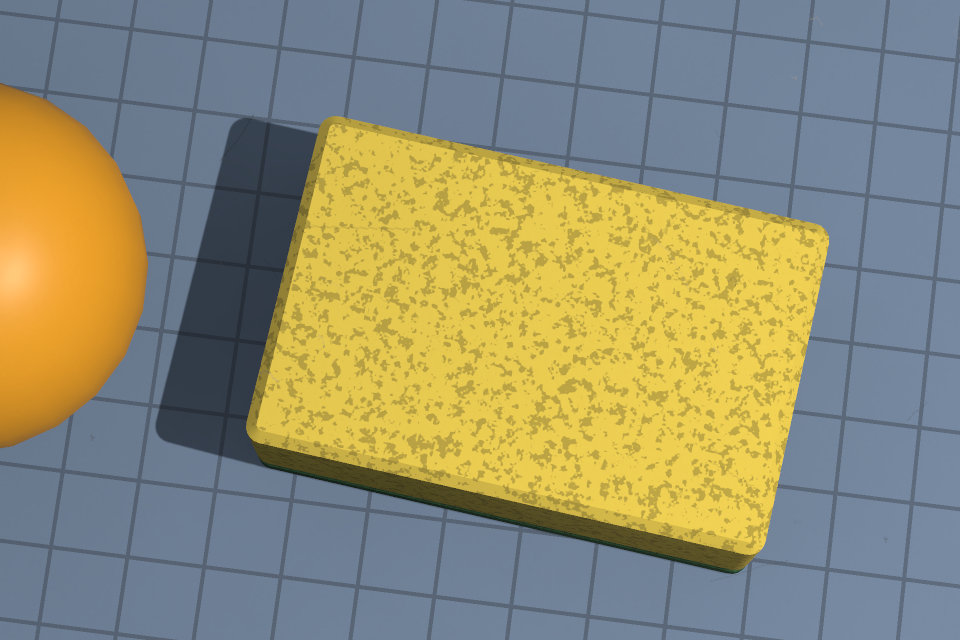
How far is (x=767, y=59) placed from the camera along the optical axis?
0.586 meters

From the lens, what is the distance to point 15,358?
0.520 meters

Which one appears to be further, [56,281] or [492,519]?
[492,519]

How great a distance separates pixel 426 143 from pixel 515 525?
0.077 meters

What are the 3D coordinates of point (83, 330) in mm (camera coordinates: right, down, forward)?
(-70, 2, 526)

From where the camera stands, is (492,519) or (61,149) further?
(492,519)

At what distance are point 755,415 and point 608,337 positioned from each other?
0.030 metres

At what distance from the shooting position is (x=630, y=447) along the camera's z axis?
21.05 inches

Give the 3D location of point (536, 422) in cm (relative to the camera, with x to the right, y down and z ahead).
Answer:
(1.0, 1.8, 53.5)

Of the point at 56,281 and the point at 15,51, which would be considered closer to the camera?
the point at 56,281

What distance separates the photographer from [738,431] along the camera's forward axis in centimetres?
53.5

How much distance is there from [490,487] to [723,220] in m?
0.064

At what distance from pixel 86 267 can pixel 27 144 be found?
0.024 metres

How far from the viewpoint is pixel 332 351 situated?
53.7 cm

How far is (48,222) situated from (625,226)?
0.340 feet

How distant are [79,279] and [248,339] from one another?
0.194ft

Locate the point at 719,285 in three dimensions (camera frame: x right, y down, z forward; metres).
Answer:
(0.043, -0.006, 0.540)

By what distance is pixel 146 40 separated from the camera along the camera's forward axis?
0.586 meters

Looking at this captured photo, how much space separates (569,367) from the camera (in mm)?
537

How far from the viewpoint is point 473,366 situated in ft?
1.762

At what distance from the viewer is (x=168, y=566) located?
0.567 m
